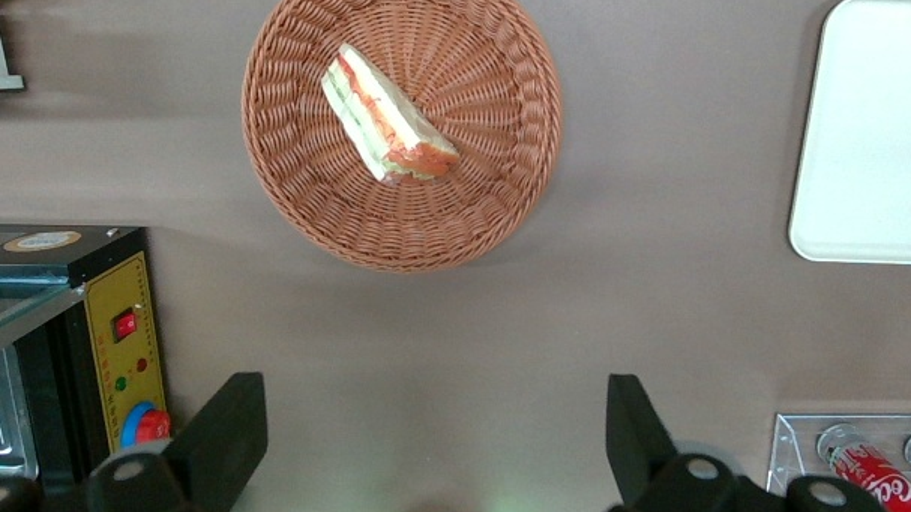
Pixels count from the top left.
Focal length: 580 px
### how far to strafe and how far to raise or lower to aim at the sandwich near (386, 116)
6.7 cm left, then 6.5 cm up

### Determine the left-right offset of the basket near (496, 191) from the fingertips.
2.6 cm right

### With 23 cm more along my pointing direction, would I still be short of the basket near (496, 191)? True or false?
true

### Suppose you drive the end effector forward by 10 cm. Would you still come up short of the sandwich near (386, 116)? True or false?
true

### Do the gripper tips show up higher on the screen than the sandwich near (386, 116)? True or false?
false

